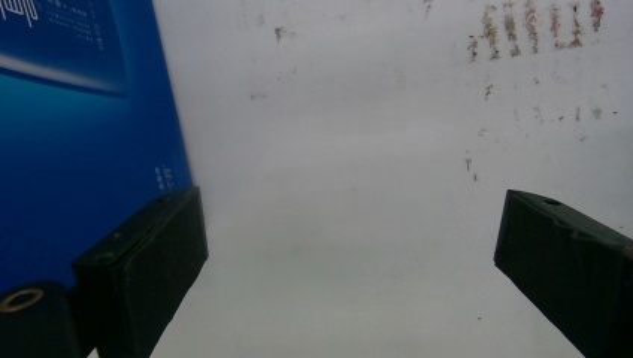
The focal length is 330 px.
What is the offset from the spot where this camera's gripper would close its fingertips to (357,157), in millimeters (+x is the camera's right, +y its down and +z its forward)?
(17, -22, 98)

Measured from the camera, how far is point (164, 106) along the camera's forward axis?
206 mm

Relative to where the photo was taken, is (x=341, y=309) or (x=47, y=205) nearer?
(x=47, y=205)

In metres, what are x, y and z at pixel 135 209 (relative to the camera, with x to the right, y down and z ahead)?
(-0.095, 0.016, 0.168)

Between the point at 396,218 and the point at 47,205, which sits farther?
the point at 396,218

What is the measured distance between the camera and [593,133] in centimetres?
19.1

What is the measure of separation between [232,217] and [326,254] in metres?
0.07

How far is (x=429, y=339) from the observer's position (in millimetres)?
229

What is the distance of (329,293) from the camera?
0.23 m

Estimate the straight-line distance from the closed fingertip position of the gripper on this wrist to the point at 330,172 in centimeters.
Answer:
10.2

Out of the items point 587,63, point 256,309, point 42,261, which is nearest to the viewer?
point 42,261

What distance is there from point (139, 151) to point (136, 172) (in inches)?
0.49

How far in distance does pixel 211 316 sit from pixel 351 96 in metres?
0.19

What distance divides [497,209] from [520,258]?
0.14 metres

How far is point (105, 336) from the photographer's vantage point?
61 millimetres

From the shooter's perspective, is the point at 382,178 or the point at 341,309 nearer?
the point at 382,178

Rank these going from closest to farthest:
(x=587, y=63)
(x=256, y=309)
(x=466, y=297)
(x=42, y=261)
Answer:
(x=42, y=261) < (x=587, y=63) < (x=466, y=297) < (x=256, y=309)

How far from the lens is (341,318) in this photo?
0.23 meters

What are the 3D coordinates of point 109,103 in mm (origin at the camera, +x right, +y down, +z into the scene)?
(-103, -38, 160)

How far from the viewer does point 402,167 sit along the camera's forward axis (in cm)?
20.9

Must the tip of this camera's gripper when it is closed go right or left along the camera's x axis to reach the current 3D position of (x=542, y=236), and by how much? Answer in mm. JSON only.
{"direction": "right", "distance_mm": 42}

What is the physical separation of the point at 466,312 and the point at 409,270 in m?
0.05

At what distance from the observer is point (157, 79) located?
20.1cm

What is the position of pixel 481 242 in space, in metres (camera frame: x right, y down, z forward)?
(0.108, 0.041, 0.212)

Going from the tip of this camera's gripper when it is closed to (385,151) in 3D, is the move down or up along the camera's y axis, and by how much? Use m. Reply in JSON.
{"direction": "up", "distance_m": 0.026}

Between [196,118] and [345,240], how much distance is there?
0.431 ft

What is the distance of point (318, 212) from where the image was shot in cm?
22.1
